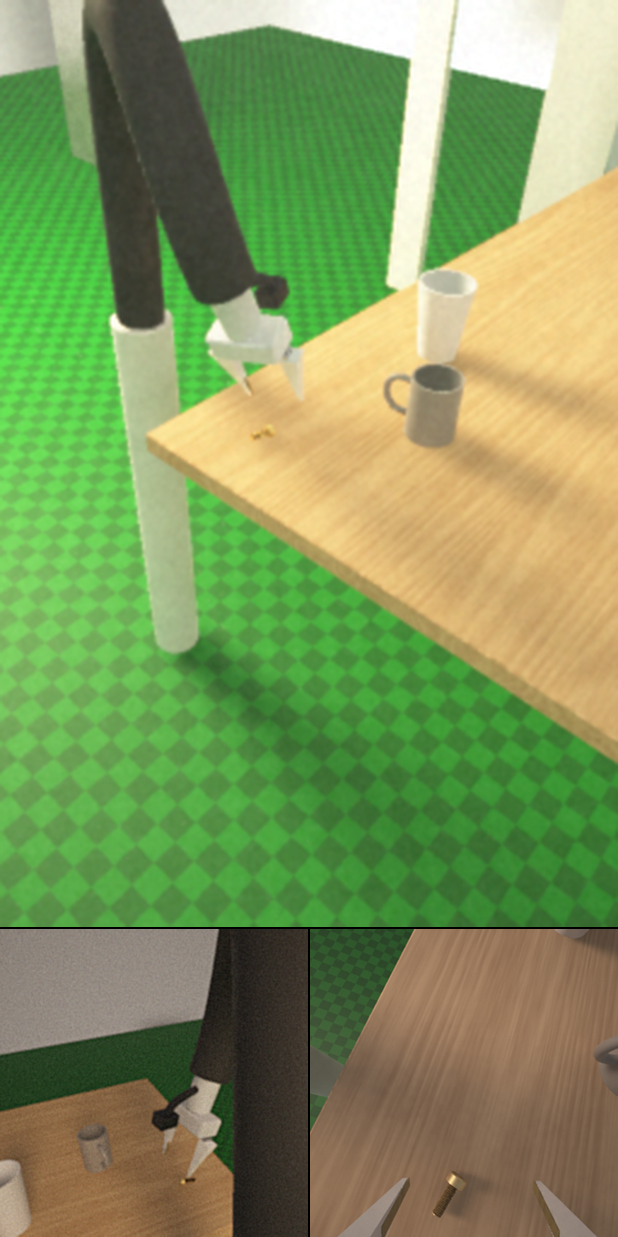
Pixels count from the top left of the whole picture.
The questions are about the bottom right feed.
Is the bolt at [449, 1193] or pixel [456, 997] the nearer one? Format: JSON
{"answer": "bolt at [449, 1193]"}

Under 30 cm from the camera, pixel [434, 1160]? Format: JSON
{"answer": true}

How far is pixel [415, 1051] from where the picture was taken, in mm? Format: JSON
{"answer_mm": 169}

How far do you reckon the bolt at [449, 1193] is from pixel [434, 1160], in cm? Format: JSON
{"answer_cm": 2.7}

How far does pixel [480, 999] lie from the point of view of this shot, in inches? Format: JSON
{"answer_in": 7.4}

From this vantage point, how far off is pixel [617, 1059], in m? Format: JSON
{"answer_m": 0.166}

